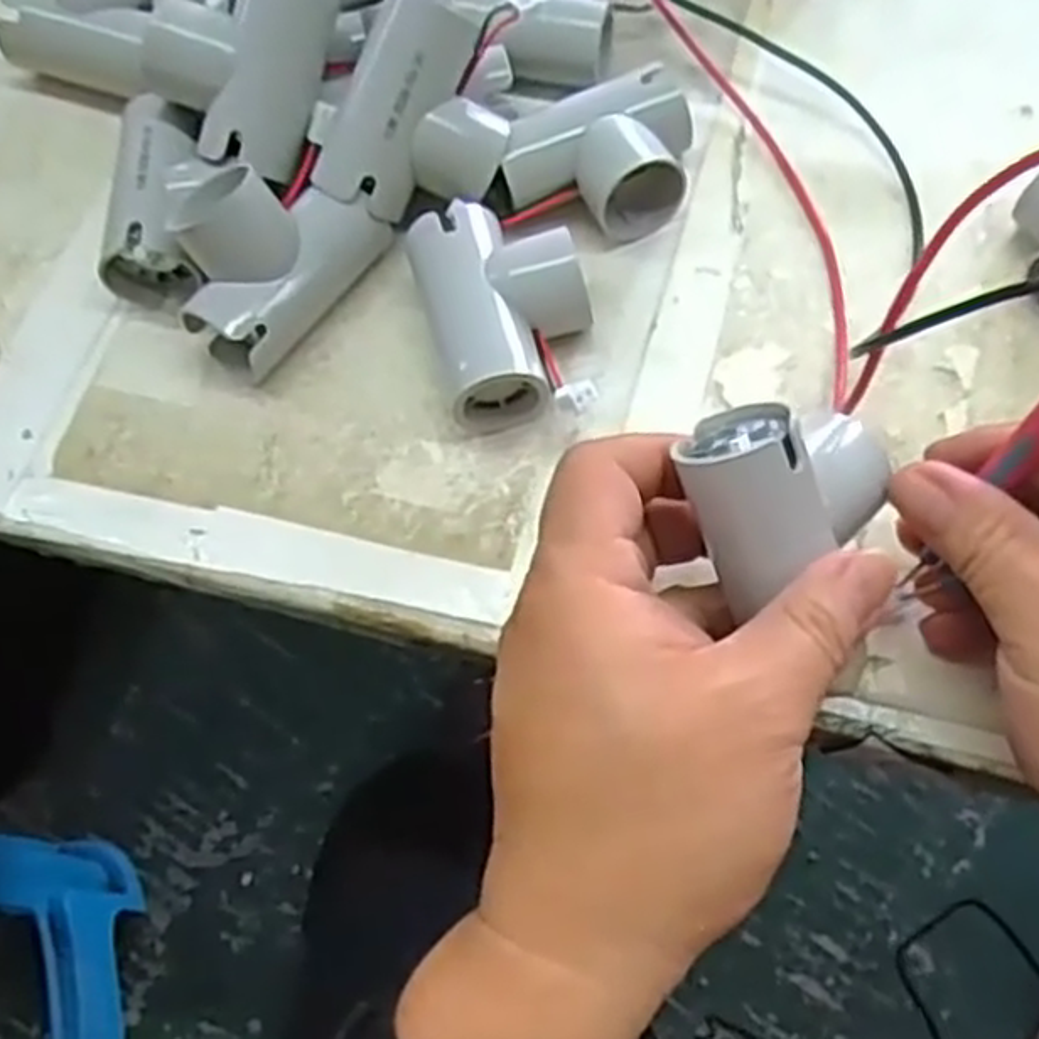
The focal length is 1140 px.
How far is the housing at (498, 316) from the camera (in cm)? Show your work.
Opposite edges: (462, 200), (526, 421)
Real size: about 7.9 cm
Apparent size = sqrt((526 - 462)^2 + (421 - 200)^2) = 230 px
Depth = focal length * real size / apparent size = 1140 * 7.9 / 230 = 39.2 cm
